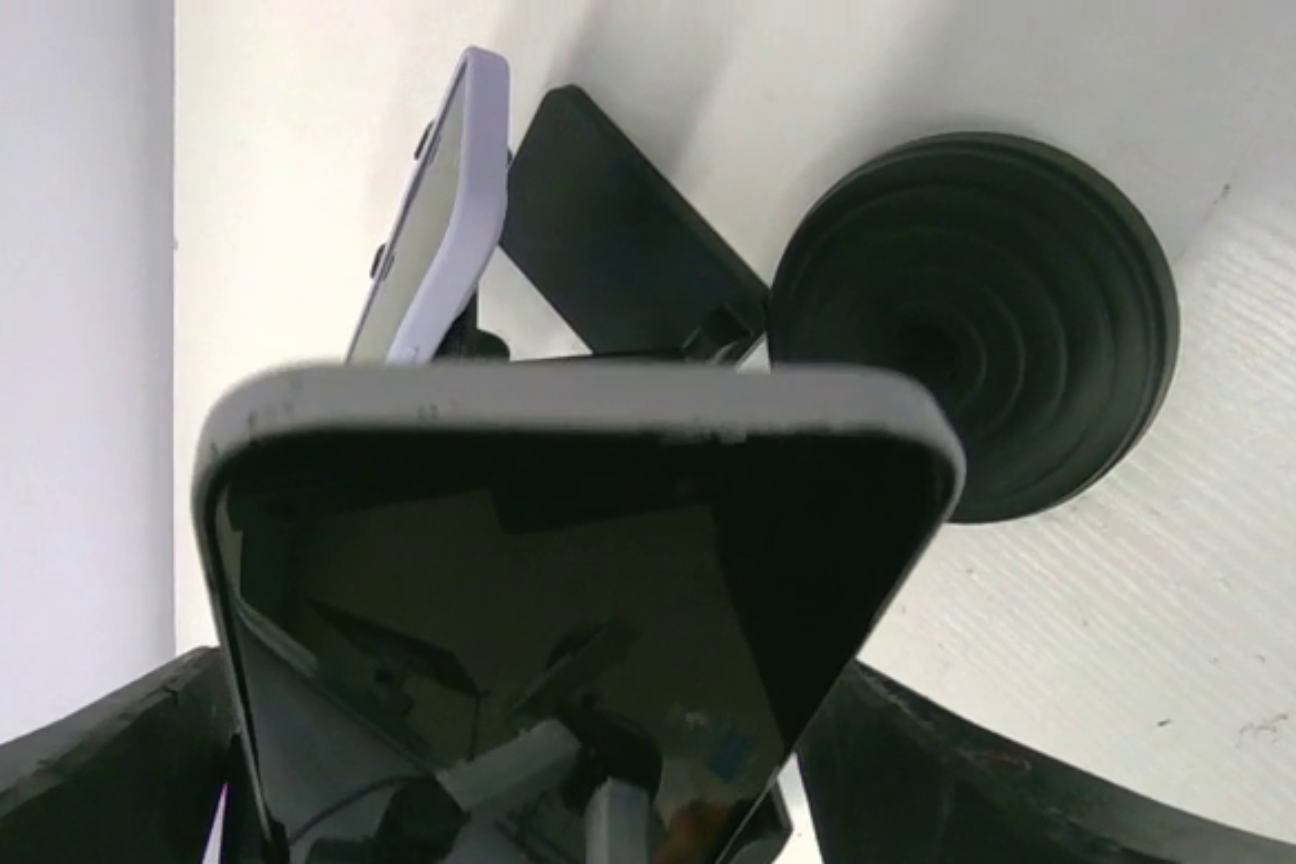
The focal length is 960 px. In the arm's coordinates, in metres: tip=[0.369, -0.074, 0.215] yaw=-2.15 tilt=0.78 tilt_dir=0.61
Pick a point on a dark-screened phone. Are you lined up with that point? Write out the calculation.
Dark-screened phone: at (566, 604)
Going straight down, the gripper lands at: (520, 657)
Error right in the image ≈ 0.031 m
Error up in the image ≈ 0.043 m
Image right, in the arm's axes = (cos(yaw), sin(yaw)) = (cos(-2.15), sin(-2.15)) = (-0.547, -0.837)
Image up, in the arm's axes = (-sin(yaw), cos(yaw)) = (0.837, -0.547)
Move = error right * image right + error up * image up = 0.031 * (-0.547, -0.837) + 0.043 * (0.837, -0.547) = (0.019, -0.049) m
Goal = tip + move = (0.369, -0.074) + (0.019, -0.049) = (0.388, -0.123) m
Length of the move = sqrt(0.019^2 + (-0.049)^2) = 0.053 m
Lined up (within 0.02 m)? 0.053 >= 0.02, so no
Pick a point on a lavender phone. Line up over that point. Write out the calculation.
Lavender phone: at (442, 201)
Going straight down, the gripper lands at: (520, 657)
Error right in the image ≈ -0.112 m
Error up in the image ≈ 0.031 m
Image right, in the arm's axes = (cos(yaw), sin(yaw)) = (cos(-2.15), sin(-2.15)) = (-0.547, -0.837)
Image up, in the arm's axes = (-sin(yaw), cos(yaw)) = (0.837, -0.547)
Move = error right * image right + error up * image up = -0.112 * (-0.547, -0.837) + 0.031 * (0.837, -0.547) = (0.087, 0.077) m
Goal = tip + move = (0.369, -0.074) + (0.087, 0.077) = (0.456, 0.003) m
Length of the move = sqrt(0.087^2 + 0.077^2) = 0.116 m
Lined up before moving (within 0.02 m)? 0.116 >= 0.02, so no
